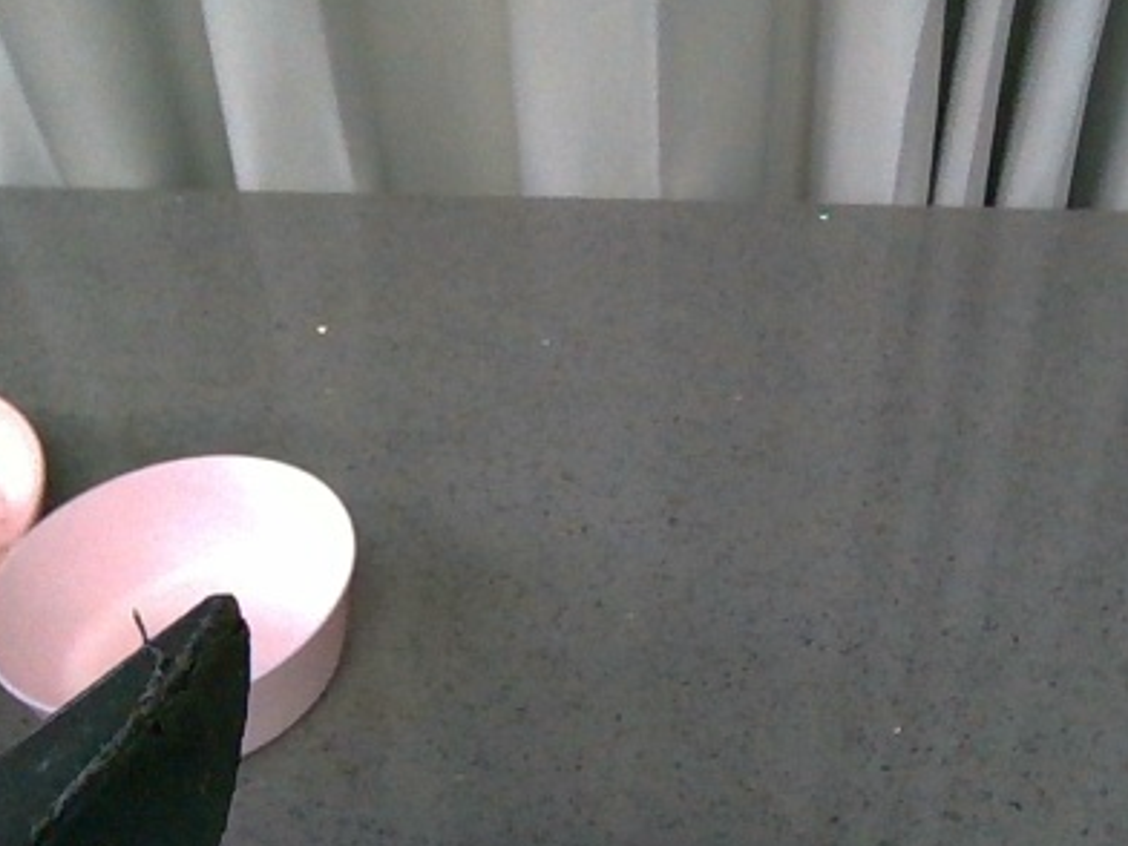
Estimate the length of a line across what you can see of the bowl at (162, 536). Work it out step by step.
Physical size ≈ 12.0 cm
Edge pixels: (5, 560), (344, 622)
Size in pixels = √((344 − 5)² + (622 − 560)²) = 345 px
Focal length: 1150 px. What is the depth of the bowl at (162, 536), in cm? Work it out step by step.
Distance from the camera = focal length × physical size ÷ size in pixels = 1150 × 12.0 ÷ 345 = 40.0 cm
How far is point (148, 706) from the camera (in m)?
0.082
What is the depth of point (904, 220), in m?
0.698
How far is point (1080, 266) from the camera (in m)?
0.646
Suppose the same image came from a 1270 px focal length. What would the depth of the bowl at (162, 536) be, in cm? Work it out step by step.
Distance from the camera = focal length × physical size ÷ size in pixels = 1270 × 12.0 ÷ 345 = 44.2 cm
